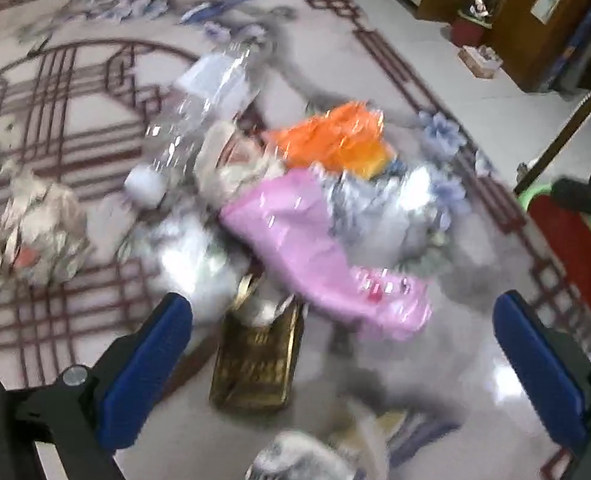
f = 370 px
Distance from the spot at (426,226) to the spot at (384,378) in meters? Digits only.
0.143
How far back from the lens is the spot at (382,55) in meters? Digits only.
0.450
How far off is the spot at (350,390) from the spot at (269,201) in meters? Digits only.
0.137
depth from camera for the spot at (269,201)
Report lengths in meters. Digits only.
0.216
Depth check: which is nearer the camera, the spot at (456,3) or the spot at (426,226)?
spot at (426,226)
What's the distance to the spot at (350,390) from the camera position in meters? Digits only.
0.239
